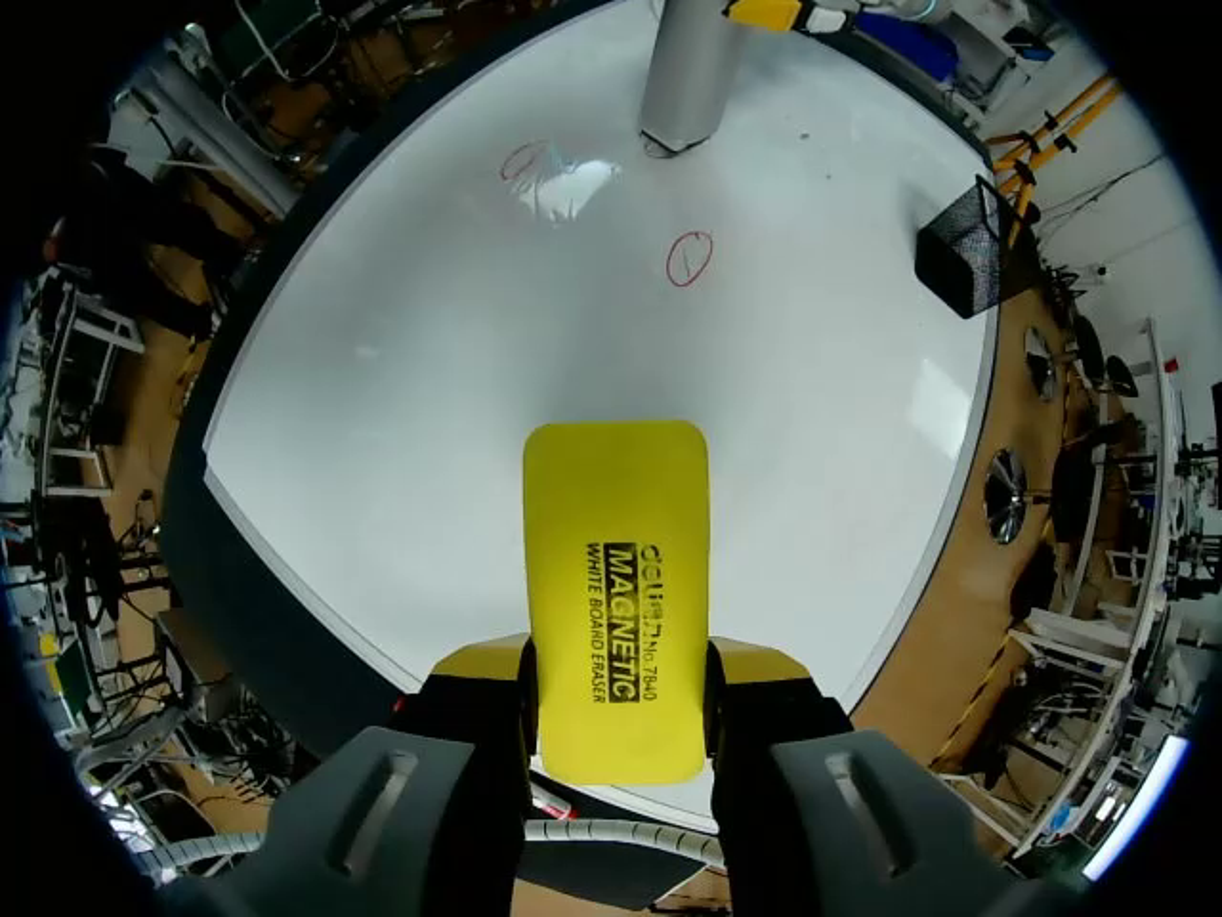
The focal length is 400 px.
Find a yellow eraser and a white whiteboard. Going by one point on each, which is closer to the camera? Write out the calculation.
Yellow eraser: pixel (613, 491), depth: about 9.6 cm
White whiteboard: pixel (516, 276), depth: about 23.7 cm
Compare the depths: 9.6 < 23.7
Answer: yellow eraser
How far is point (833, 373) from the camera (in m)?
0.238
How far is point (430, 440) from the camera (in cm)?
23.0
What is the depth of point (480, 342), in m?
0.234
